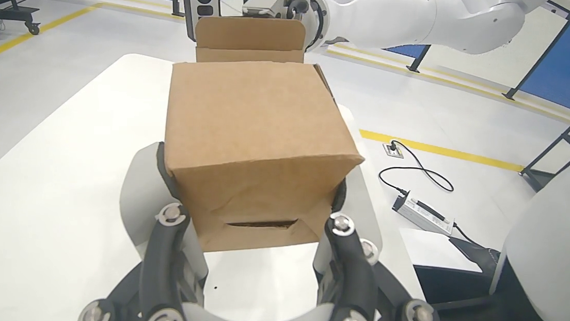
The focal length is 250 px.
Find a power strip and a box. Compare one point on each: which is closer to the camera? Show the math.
Power strip: pixel (418, 213), depth ~ 117.8 cm
Box: pixel (260, 148), depth ~ 10.1 cm
Comparison: 10.1 < 117.8
Closer to the camera: box
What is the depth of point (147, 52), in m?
1.962
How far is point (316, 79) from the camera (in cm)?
12.8
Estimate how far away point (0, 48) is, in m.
1.627
